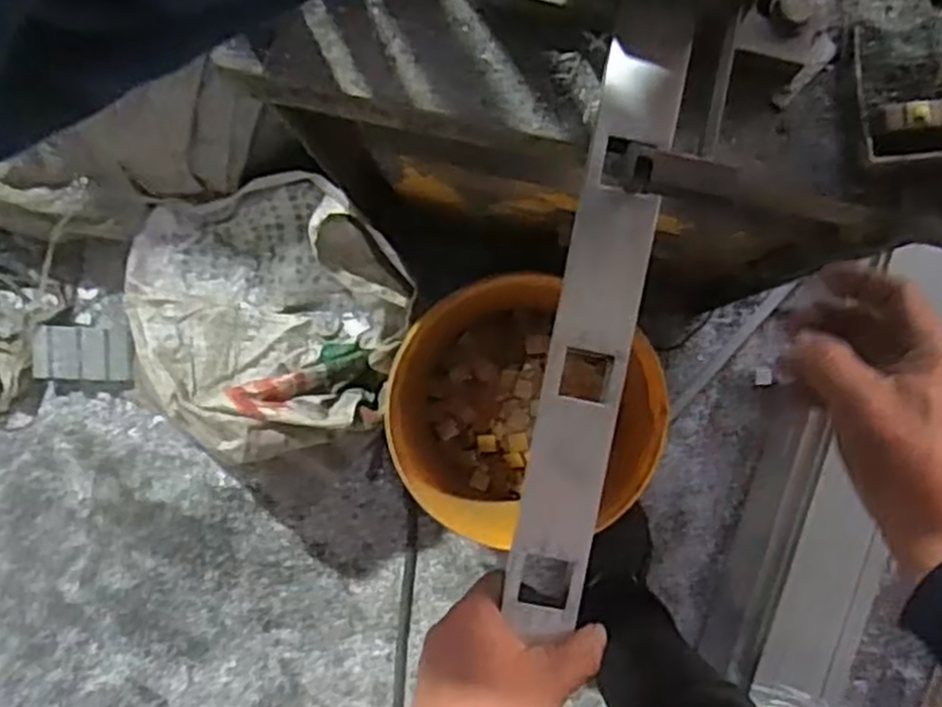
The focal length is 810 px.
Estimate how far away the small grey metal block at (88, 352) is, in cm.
112.8
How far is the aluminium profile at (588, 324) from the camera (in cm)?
41.8
